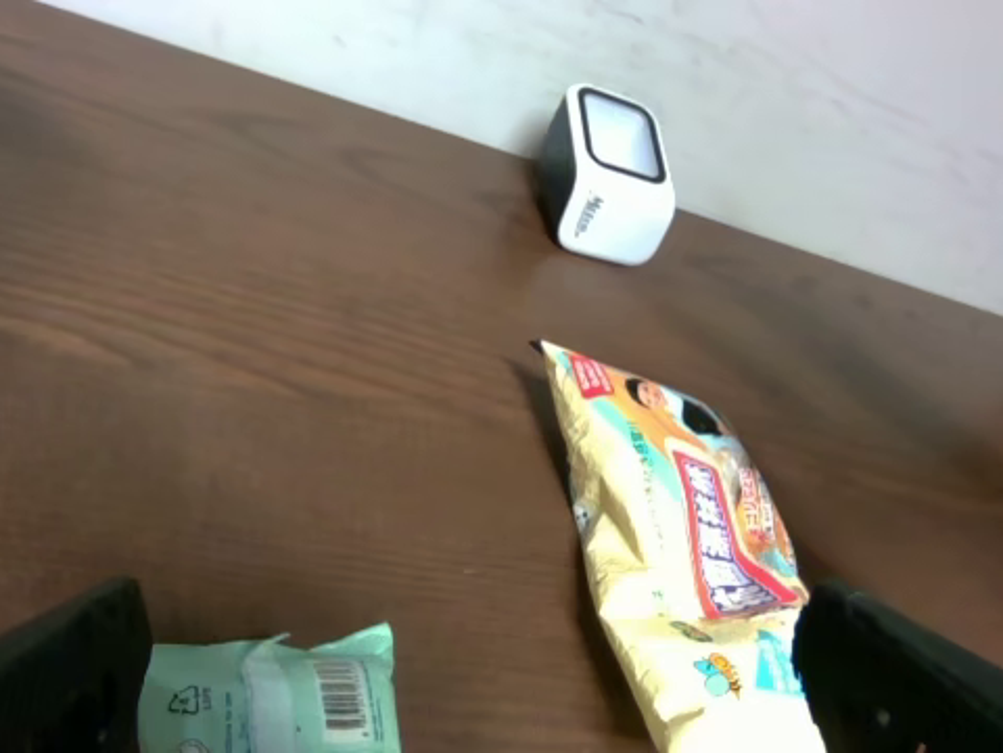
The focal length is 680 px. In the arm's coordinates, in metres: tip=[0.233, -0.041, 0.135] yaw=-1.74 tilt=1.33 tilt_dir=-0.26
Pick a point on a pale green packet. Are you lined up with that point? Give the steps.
Pale green packet: at (247, 697)
Going straight down, the gripper lands: below the image
Gap right in the image ≈ -0.018 m
Gap up in the image ≈ 0.033 m
Image right, in the arm's axes = (cos(yaw), sin(yaw)) = (cos(-1.74), sin(-1.74)) = (-0.168, -0.986)
Image up, in the arm's axes = (-sin(yaw), cos(yaw)) = (0.986, -0.168)
Move = gap right × image right + gap up × image up = -0.018 × (-0.168, -0.986) + 0.033 × (0.986, -0.168) = (0.036, 0.012) m
New position = tip + move = (0.233, -0.041) + (0.036, 0.012) = (0.269, -0.029) m
Length of the move = √(0.036² + 0.012²) = 0.038 m
Lined up (within 0.02 m)? 0.038 ≥ 0.02, so no
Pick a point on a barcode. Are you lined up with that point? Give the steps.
Barcode: at (341, 676)
Going straight down, the gripper lands: below the image
Gap right in the image ≈ 0.008 m
Gap up in the image ≈ 0.046 m
Image right, in the arm's axes = (cos(yaw), sin(yaw)) = (cos(-1.74), sin(-1.74)) = (-0.168, -0.986)
Image up, in the arm's axes = (-sin(yaw), cos(yaw)) = (0.986, -0.168)
Move = gap right × image right + gap up × image up = 0.008 × (-0.168, -0.986) + 0.046 × (0.986, -0.168) = (0.044, -0.016) m
New position = tip + move = (0.233, -0.041) + (0.044, -0.016) = (0.277, -0.057) m
Length of the move = √(0.044² + (-0.016)²) = 0.047 m
Lined up (within 0.02 m)? 0.047 ≥ 0.02, so no
